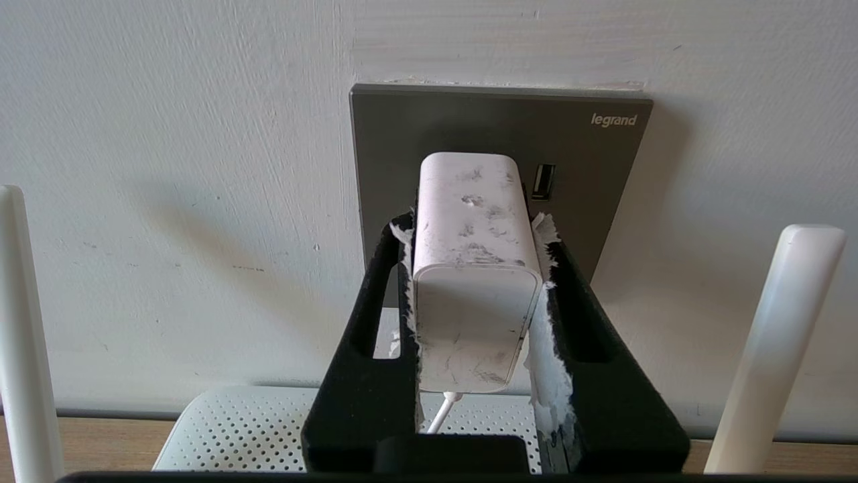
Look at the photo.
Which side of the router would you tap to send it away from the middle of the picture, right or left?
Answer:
right
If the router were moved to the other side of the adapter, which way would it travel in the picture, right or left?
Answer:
right
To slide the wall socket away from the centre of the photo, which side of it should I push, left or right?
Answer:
left
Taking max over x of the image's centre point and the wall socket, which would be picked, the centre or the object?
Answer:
the object
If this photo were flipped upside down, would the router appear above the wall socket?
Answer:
yes
